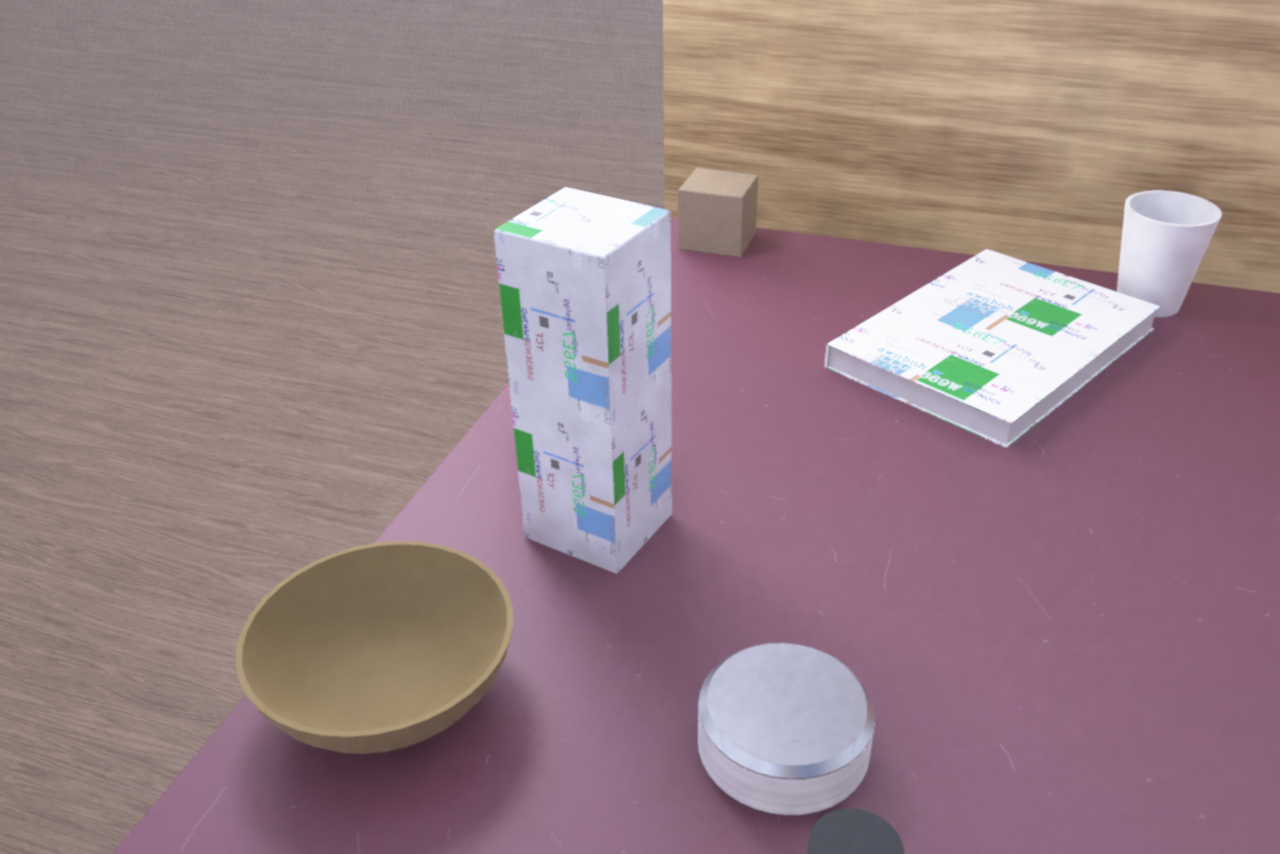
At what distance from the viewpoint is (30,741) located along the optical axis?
1.460 m

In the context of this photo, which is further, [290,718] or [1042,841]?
[290,718]

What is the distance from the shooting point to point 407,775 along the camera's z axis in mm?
550

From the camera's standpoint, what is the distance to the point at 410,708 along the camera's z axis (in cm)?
58.0

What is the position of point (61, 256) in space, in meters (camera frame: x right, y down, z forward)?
(-1.397, -0.412, 2.691)

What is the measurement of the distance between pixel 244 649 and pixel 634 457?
0.764ft

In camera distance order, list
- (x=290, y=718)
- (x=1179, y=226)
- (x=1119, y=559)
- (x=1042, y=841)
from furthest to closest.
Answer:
(x=1179, y=226) → (x=1119, y=559) → (x=290, y=718) → (x=1042, y=841)

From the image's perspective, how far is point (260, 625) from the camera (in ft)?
1.913

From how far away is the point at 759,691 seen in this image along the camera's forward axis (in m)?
0.544

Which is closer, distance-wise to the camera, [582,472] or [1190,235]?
[582,472]

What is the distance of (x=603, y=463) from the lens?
0.626m

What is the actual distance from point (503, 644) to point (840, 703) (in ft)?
0.552

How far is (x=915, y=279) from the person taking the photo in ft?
3.216

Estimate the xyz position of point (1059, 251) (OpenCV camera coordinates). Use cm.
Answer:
(40.2, -16.8, 106.9)

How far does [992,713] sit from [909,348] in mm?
337

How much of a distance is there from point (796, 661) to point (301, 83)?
3694 millimetres

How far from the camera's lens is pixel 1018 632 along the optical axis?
62.2 centimetres

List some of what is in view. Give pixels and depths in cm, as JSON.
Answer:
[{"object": "cup", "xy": [1163, 246], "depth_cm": 87.5}, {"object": "box", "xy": [589, 371], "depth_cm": 59.5}]
